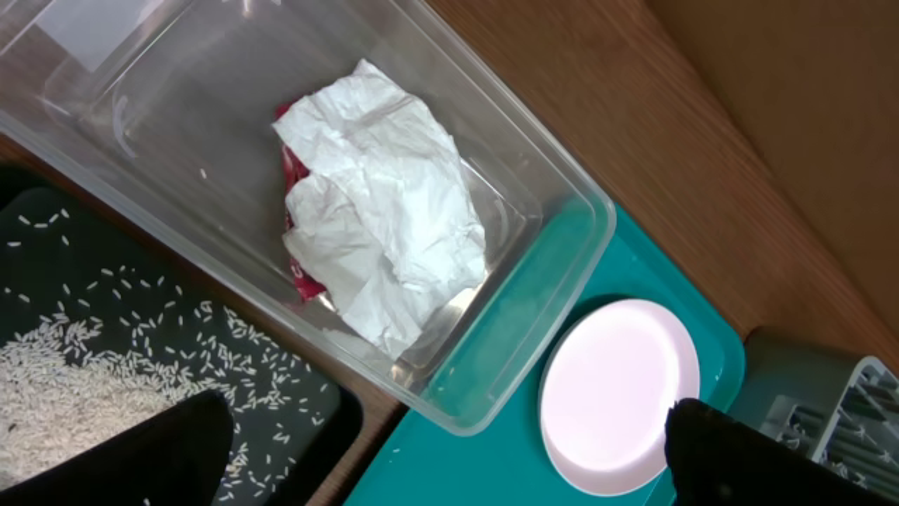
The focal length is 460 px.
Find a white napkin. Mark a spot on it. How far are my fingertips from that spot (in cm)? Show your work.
Where the fingertips would meet: at (447, 416), depth ≈ 9.5 cm
White napkin: at (385, 236), depth ≈ 30.4 cm
Forward = object depth − fingertip depth = 30.4 − 9.5 = 20.9 cm
Right of the fingertips ≈ -4.3 cm
Down from the fingertips ≈ -4.5 cm
Total distance = √(forward² + right² + down²) = √(20.9² + (-4.3)² + (-4.5)²) = 21.8 cm
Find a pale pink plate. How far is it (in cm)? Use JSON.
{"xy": [622, 370], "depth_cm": 44.5}
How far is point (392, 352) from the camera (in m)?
0.343
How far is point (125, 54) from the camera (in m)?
0.288
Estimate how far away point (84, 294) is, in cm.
28.8
